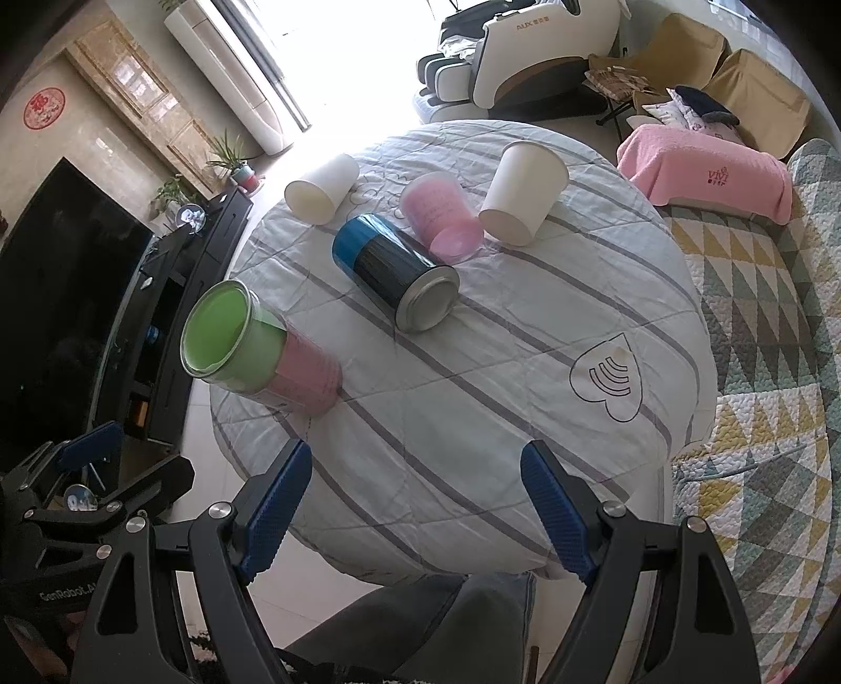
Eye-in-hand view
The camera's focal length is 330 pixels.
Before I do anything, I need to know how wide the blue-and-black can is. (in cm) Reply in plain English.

Close to 5.8 cm.

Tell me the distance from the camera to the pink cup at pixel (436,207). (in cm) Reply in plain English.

Maybe 25.8 cm.

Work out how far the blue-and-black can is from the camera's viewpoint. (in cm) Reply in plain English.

Around 22.6 cm.

